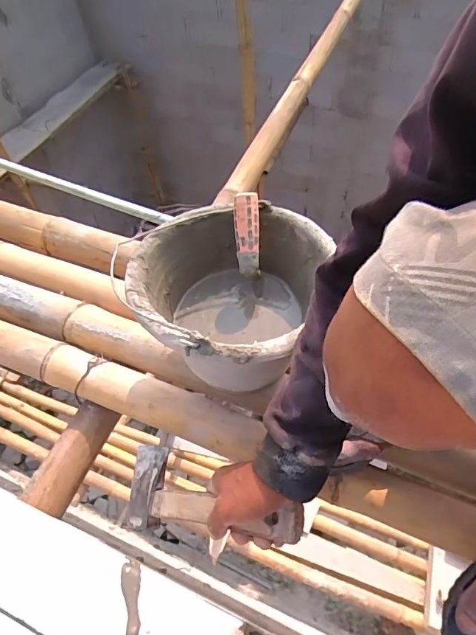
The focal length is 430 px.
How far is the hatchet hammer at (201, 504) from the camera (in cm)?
48.0
